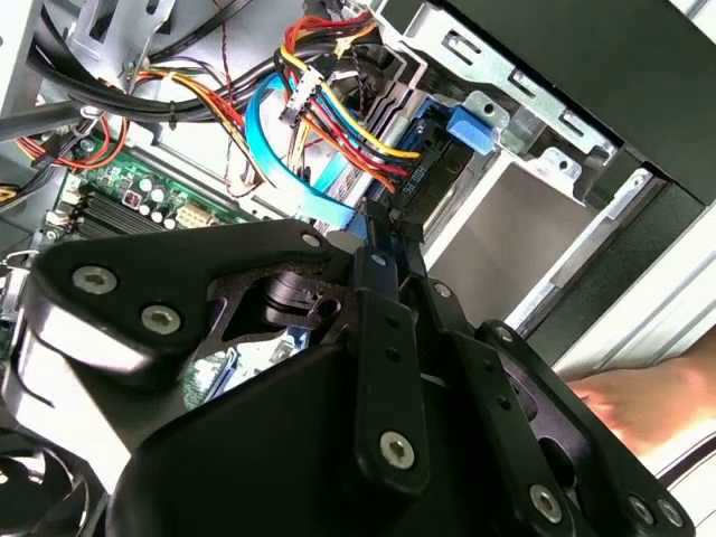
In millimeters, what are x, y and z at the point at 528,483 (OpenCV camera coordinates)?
(27, 34, 69)

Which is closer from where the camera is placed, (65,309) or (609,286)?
(65,309)

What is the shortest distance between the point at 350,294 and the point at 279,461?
0.160ft

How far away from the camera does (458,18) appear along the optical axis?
0.430 ft

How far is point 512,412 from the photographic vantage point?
0.274 ft

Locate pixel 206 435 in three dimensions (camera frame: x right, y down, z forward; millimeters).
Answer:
(-21, 24, 62)

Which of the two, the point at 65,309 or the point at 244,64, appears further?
the point at 244,64

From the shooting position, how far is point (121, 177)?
298 millimetres

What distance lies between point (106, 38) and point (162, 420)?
0.23 m

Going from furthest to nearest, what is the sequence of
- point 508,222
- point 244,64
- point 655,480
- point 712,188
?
1. point 244,64
2. point 508,222
3. point 712,188
4. point 655,480

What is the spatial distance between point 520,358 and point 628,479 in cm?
3.5

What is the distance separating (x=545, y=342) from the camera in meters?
0.18

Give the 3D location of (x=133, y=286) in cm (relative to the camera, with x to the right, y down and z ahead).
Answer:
(-3.6, 0.3, 7.2)

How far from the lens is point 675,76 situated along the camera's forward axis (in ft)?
0.45

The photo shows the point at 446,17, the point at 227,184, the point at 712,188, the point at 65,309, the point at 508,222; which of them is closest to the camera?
the point at 65,309

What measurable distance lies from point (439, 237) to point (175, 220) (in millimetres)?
205

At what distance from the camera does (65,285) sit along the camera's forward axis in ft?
0.22

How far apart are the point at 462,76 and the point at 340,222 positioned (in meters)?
0.06

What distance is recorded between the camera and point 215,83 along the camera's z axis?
11.04 inches

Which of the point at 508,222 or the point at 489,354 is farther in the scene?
the point at 508,222

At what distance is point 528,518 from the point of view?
2.47 inches

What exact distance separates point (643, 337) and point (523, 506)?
0.41 meters

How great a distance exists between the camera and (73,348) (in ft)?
0.21
